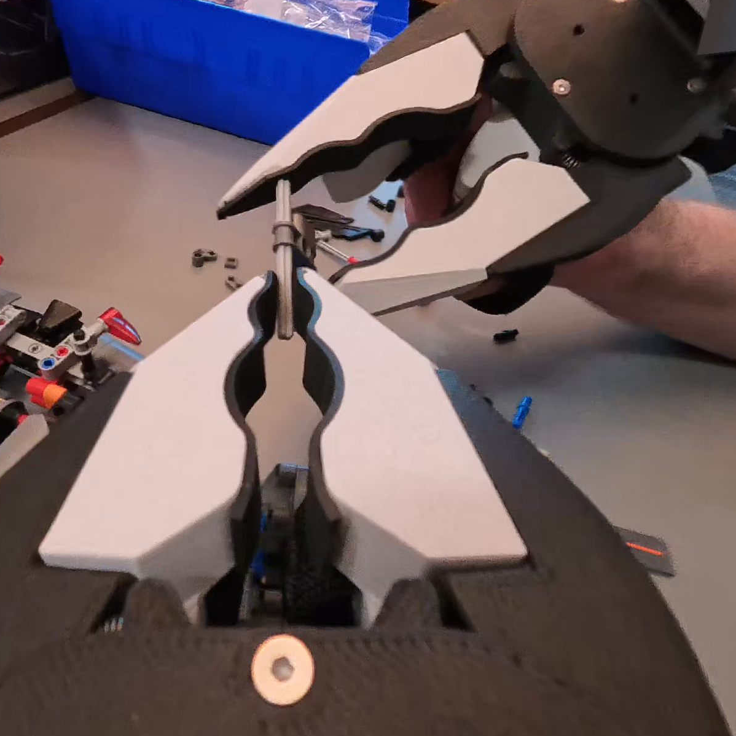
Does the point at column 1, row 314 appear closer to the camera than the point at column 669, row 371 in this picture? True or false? true
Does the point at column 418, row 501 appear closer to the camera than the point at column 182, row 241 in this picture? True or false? true
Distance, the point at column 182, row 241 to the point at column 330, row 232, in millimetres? around 104 mm
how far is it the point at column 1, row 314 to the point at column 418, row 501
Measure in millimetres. around 213 mm
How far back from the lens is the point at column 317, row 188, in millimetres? around 393 mm
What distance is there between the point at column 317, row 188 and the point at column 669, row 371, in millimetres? around 274 mm
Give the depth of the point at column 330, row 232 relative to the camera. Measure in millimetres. around 348 mm
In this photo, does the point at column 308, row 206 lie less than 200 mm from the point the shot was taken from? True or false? false
